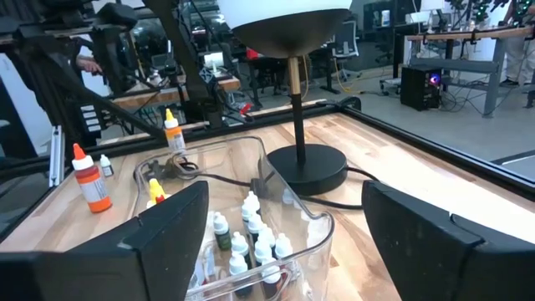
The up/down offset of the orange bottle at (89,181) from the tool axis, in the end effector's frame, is 0.14 m down.
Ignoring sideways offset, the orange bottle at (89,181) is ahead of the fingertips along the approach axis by 0.30 m.
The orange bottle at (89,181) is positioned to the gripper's left.
